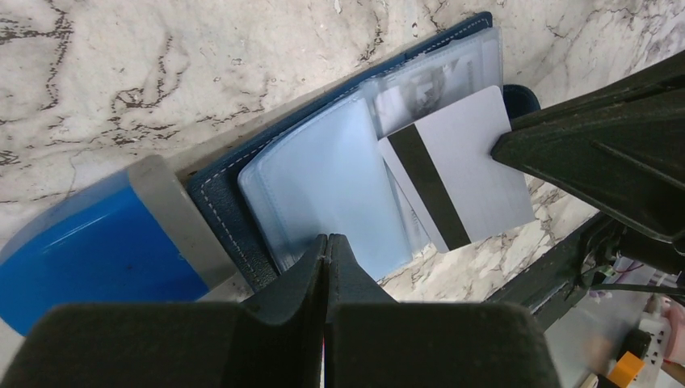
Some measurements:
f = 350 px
Q1. Range to the dark navy bifold card holder seen at x=227, y=202? (Unit: cm) Just the number.
A1. 12.2

Q2. Range to the spot at x=65, y=281? (Unit: cm) Just the number.
A2. 8.8

Q3. Range to the marble tabletop seen at x=121, y=81? (Unit: cm) Just the number.
A3. 9.8

Q4. Range to the spot at x=217, y=55? (Unit: cm) Just the number.
A4. 11.0

Q5. Range to the spot at x=397, y=166? (Unit: cm) Just the number.
A5. 15.8

